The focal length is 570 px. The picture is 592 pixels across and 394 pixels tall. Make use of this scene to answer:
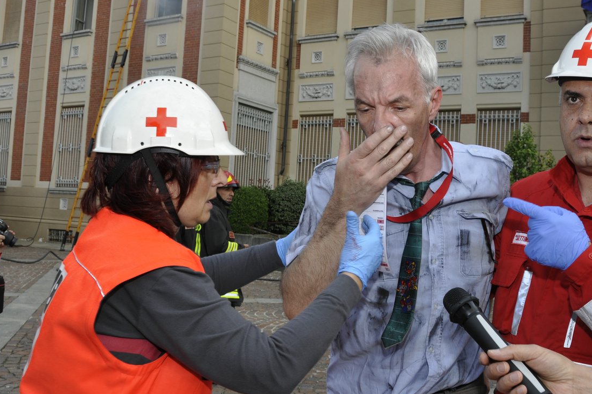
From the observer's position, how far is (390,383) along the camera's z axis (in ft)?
6.55

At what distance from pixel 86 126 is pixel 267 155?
5476mm

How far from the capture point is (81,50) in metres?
17.5

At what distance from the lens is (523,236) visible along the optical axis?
202cm

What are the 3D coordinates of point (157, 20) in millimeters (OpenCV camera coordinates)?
(-3864, -4935, 16149)

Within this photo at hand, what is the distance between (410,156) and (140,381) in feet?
3.66

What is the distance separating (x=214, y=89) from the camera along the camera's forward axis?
15341 millimetres

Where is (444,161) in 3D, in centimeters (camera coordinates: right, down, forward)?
(58, -14, 223)

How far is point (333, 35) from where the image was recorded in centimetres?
1644

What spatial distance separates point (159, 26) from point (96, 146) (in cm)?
1550

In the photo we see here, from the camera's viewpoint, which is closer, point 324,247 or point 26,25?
point 324,247

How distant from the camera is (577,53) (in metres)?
1.96

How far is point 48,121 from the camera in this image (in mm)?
18141

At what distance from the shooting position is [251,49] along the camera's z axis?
16385mm

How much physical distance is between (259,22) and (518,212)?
1554 cm

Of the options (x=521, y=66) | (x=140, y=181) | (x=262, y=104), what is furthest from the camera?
(x=262, y=104)

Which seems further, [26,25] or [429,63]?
[26,25]

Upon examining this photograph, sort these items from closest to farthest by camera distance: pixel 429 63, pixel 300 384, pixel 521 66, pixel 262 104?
pixel 429 63
pixel 300 384
pixel 521 66
pixel 262 104

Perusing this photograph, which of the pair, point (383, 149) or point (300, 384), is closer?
point (383, 149)

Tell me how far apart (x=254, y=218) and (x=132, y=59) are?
20.2 feet

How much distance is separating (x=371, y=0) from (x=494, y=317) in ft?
49.6

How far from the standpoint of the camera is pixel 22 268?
12698 millimetres

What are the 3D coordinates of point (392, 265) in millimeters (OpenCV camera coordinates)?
(360, 252, 2114)
